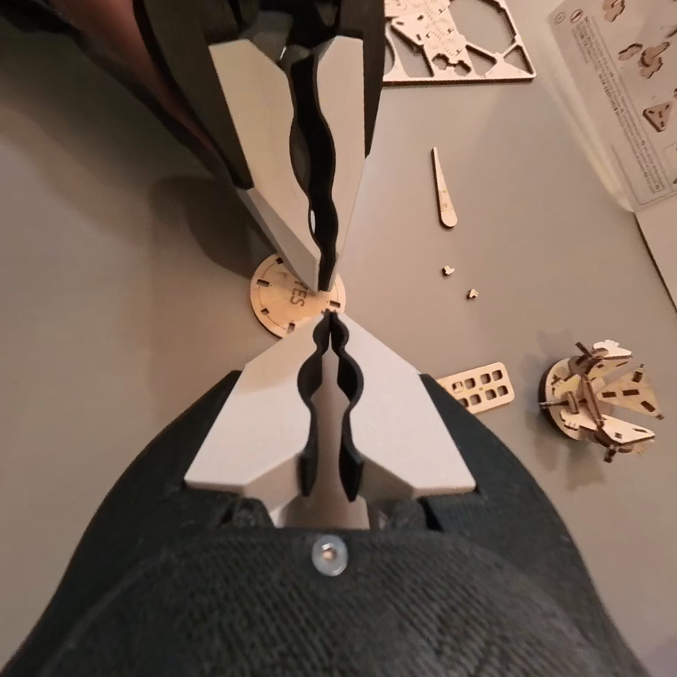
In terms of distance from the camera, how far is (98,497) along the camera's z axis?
0.130m

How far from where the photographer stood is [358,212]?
195mm

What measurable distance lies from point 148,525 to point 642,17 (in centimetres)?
40.7

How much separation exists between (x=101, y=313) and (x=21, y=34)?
15.9cm

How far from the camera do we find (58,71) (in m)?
0.162

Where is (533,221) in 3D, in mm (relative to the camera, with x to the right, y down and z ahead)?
(145, -87, 234)

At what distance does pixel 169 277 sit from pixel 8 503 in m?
0.114

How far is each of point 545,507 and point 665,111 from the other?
1.097 ft

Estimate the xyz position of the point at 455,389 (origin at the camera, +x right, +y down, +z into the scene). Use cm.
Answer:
(7.0, 3.0, 18.6)

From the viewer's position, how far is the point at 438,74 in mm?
234

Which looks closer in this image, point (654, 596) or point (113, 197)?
point (113, 197)

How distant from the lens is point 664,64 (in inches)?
9.04

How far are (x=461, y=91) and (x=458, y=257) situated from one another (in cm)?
14.1

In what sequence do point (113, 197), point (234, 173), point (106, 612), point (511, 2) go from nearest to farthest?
point (106, 612)
point (234, 173)
point (113, 197)
point (511, 2)

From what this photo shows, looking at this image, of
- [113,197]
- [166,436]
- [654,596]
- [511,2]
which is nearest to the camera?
[166,436]

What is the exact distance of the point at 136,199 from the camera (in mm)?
160

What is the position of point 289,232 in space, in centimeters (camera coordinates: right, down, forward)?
(-2.1, -4.6, 13.4)

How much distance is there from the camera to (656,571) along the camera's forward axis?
0.198m

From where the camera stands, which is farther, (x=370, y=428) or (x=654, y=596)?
(x=654, y=596)

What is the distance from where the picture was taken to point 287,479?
0.225 ft

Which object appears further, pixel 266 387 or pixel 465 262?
pixel 465 262

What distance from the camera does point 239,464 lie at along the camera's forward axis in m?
0.067

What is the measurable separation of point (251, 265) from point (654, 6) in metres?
0.338
